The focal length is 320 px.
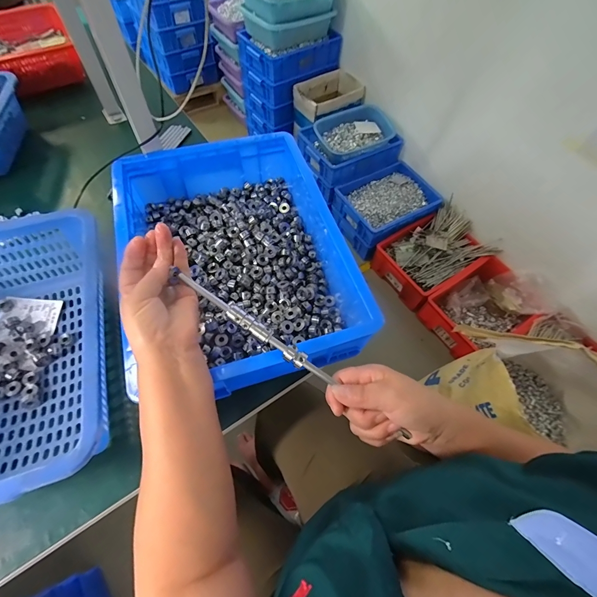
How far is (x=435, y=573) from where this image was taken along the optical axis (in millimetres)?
207

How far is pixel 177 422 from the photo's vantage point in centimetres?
29.4

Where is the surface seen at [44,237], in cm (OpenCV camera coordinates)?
(-37.3, -8.9, 46.5)

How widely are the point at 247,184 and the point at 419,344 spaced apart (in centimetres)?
106.4

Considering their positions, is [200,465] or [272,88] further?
[272,88]

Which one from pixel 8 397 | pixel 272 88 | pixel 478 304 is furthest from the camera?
pixel 272 88

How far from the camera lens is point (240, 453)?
0.92 m

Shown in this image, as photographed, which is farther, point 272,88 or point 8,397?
point 272,88

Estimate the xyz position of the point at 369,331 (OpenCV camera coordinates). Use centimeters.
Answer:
(8.7, 4.1, 39.0)

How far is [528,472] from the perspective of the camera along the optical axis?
0.26 meters

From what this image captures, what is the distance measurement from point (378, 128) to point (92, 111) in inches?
50.05

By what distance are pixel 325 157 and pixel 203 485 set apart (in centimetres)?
150.0

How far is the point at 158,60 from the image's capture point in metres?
1.83

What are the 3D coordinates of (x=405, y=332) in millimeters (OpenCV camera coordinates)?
(473, 152, 1401)

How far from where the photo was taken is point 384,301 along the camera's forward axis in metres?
1.43

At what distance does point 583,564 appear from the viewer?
15.5 centimetres

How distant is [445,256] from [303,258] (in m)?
1.06

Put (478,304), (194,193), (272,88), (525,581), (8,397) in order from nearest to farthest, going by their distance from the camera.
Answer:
(525,581), (8,397), (194,193), (478,304), (272,88)

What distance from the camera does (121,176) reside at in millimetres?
507

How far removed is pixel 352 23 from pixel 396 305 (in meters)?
1.36

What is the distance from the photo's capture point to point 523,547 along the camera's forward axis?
172 millimetres

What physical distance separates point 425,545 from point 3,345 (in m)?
0.58

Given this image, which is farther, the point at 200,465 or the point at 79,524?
the point at 79,524
